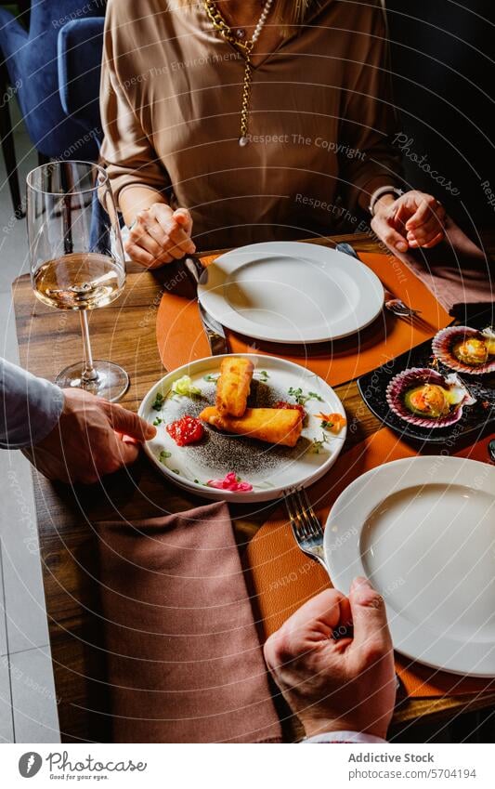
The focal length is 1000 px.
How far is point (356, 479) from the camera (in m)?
1.095
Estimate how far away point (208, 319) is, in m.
1.301
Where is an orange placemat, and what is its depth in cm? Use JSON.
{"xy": [318, 357], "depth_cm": 126.3}
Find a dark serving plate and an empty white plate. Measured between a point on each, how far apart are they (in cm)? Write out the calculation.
Dark serving plate: pixel (428, 434), depth ≈ 114.7 cm
Empty white plate: pixel (291, 292), depth ≈ 136.6 cm
Difference across the image ≈ 23.7 cm
Depth difference = 136.6 - 114.7 = 21.9 cm
Distance = sqrt(difference across the image^2 + depth difference^2) = sqrt(23.7^2 + 21.9^2) = 32.3 cm
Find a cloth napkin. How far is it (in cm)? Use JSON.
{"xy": [182, 633], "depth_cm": 97.2}
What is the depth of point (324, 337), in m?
1.273
